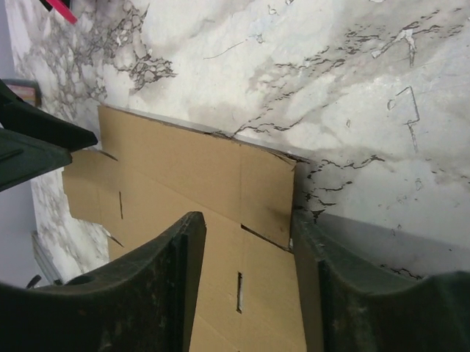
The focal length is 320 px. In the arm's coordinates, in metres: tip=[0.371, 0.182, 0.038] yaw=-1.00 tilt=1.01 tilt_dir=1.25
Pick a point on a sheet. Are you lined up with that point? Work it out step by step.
Sheet: pixel (181, 169)
Where the gripper would land if lowered vertically: (275, 210)
Error right in the picture ≈ -0.086 m
Error up in the picture ≈ 0.015 m
Picture right, in the arm's axes = (cos(yaw), sin(yaw)) = (cos(-1.00), sin(-1.00)) = (0.540, -0.841)
Picture up, in the arm's axes = (-sin(yaw), cos(yaw)) = (0.841, 0.540)
Move = error right × picture right + error up × picture up = -0.086 × (0.540, -0.841) + 0.015 × (0.841, 0.540) = (-0.034, 0.080) m
New position = tip + move = (0.371, 0.182) + (-0.034, 0.080) = (0.337, 0.262) m
Distance to move = √((-0.034)² + 0.080²) = 0.087 m
Lined up (within 0.02 m)? 0.087 ≥ 0.02, so no
